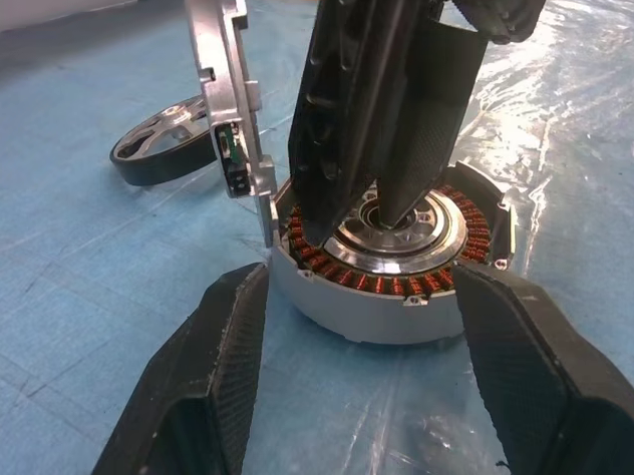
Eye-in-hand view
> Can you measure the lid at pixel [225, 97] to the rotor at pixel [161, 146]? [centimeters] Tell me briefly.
From the lid at pixel [225, 97] to the rotor at pixel [161, 146] it is 12.3 centimeters.
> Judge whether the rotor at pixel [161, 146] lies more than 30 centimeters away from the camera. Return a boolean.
false
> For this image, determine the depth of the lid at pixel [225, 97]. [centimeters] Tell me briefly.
The estimated depth of the lid at pixel [225, 97] from the camera is 10.6 centimeters.
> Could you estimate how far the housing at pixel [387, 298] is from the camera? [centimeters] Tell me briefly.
Along the camera's viewing axis, the housing at pixel [387, 298] is 12.2 centimeters out.
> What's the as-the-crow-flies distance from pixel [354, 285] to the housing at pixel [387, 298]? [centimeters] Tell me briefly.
Going straight from pixel [354, 285] to the housing at pixel [387, 298] covers 1.1 centimeters.
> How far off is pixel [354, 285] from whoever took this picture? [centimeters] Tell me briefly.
Pixel [354, 285] appears at a camera distance of 12.6 centimeters.
